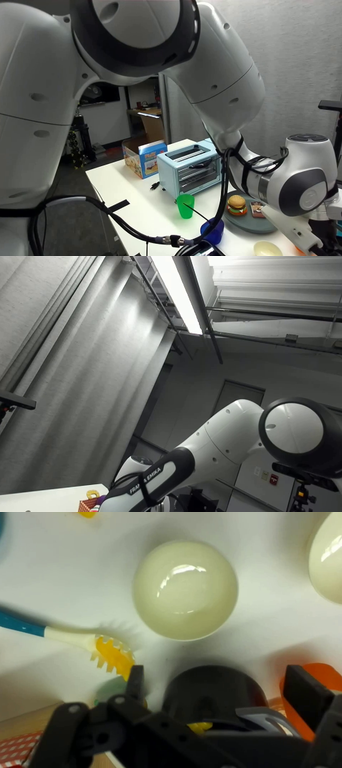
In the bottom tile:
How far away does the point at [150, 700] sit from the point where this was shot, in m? about 0.312 m
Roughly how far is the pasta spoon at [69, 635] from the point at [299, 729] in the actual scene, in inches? about 9.2 in
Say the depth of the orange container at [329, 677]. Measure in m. about 0.245 m
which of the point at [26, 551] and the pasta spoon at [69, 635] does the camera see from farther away the pasta spoon at [69, 635]
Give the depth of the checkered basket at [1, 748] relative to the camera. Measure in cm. about 25.0 cm
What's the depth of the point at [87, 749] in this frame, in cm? about 11.0 cm
